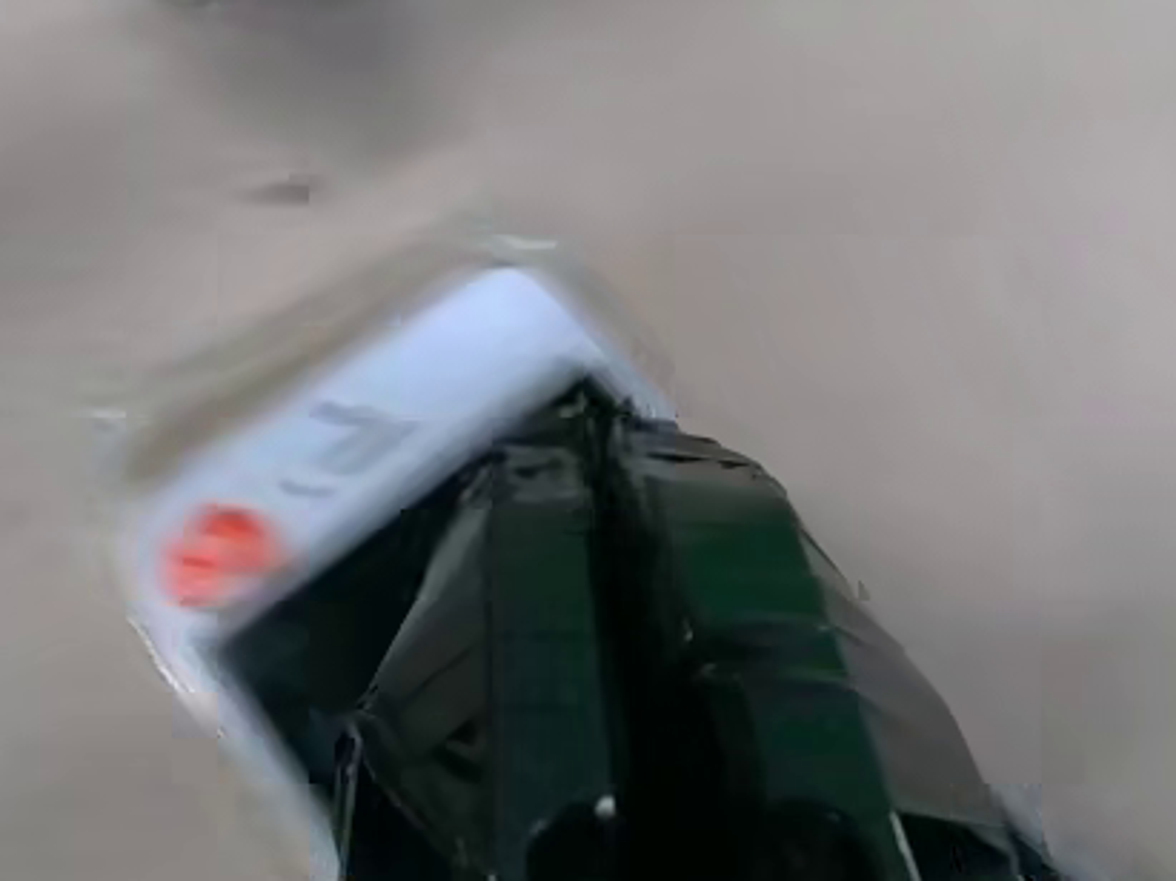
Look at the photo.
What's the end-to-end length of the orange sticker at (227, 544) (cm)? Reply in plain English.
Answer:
Taking its longest dimension, the orange sticker at (227, 544) measures about 1.3 centimeters.
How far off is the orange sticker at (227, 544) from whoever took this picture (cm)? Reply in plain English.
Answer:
Relative to the camera, the orange sticker at (227, 544) sits at a depth of 12.1 centimeters.
